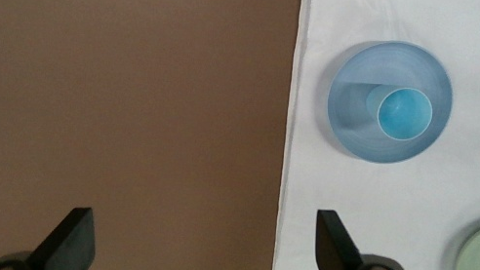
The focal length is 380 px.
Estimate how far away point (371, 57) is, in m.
0.595
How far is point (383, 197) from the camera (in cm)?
63.9
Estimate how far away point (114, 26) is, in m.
0.604
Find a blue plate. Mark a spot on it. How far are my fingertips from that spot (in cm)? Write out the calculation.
Where the fingertips would meet: pixel (204, 231), depth ≈ 16.4 cm
Blue plate: pixel (393, 62), depth ≈ 59.7 cm
Forward = object depth - fingertip depth = 59.7 - 16.4 = 43.3 cm
Right of the fingertips ≈ 27.2 cm
Down from the fingertips ≈ -10.4 cm
Total distance = sqrt(forward^2 + right^2 + down^2) = sqrt(43.3^2 + 27.2^2 + (-10.4)^2) = 52.2 cm
